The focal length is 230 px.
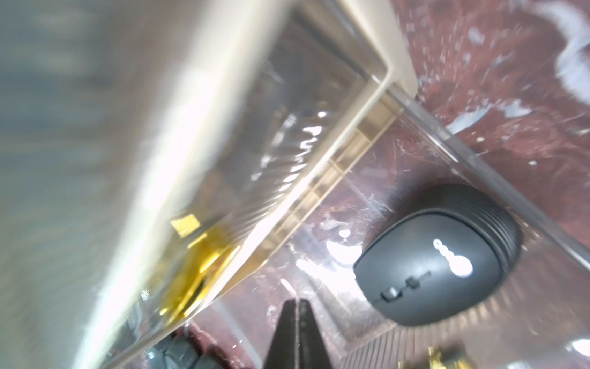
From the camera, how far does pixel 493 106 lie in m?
0.141

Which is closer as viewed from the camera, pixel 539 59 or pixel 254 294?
pixel 539 59

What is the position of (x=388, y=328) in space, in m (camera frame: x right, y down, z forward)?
(0.076, 0.108, 0.194)

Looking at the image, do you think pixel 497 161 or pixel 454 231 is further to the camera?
pixel 497 161

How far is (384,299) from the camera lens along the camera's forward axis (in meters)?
0.150

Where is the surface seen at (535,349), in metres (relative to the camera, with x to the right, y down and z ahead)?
(0.148, 0.094, 0.147)

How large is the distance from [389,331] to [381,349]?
1.9cm

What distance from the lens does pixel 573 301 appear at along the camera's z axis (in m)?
0.136

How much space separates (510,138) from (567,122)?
2.4 cm

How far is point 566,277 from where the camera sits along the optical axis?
13.6cm

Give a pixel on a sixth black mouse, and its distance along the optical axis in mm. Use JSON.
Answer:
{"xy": [437, 258], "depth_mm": 126}

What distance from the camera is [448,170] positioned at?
0.517ft

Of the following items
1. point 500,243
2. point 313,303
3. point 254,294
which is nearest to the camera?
point 500,243

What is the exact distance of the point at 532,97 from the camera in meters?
0.132

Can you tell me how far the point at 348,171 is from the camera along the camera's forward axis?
0.194 m

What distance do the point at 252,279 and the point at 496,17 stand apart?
0.287 m

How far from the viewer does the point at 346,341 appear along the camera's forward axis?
216mm

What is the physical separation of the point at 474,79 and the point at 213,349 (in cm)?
39.6
